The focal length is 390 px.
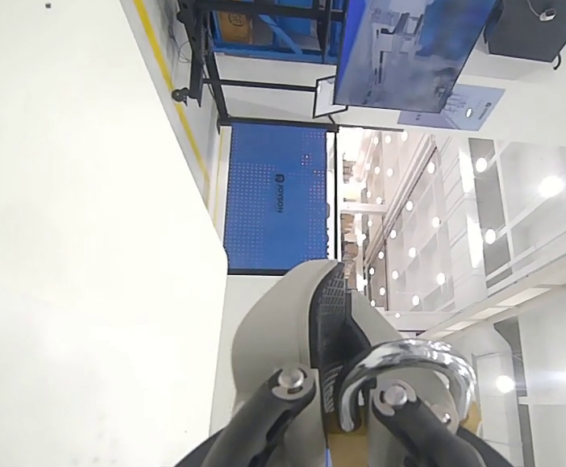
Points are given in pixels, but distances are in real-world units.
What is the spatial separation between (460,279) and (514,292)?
1265 mm

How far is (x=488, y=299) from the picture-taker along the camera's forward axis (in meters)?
6.75

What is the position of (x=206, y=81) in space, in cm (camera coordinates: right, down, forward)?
(-55.7, -113.0, 324.2)

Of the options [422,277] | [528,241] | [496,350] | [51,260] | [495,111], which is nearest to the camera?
[51,260]

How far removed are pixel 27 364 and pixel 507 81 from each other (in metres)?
3.91

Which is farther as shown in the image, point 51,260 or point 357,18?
point 357,18

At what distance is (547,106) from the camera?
134.92 inches

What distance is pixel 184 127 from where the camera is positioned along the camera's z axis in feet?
9.47

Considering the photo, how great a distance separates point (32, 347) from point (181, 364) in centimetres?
27.9

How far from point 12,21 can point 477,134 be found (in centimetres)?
432.1

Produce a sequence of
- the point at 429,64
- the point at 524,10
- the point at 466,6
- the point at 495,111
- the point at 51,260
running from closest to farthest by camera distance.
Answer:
the point at 51,260 < the point at 466,6 < the point at 429,64 < the point at 524,10 < the point at 495,111

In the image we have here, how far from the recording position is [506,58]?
3215mm

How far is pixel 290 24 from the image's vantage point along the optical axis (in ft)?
9.38

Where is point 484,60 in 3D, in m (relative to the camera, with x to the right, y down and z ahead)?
(1.675, -1.457, 3.213)

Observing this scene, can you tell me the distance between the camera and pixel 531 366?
21.259ft

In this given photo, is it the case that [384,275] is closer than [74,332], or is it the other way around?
[74,332]

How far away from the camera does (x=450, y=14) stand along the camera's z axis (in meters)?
2.18

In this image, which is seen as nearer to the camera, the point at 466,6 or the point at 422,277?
the point at 466,6

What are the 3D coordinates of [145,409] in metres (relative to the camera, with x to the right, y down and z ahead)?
(-0.133, 0.168, 0.371)

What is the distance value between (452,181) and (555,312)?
10.826 ft

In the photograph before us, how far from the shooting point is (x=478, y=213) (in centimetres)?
738.4

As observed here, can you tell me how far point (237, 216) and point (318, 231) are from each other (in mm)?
727

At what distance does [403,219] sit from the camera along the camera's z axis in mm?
8823
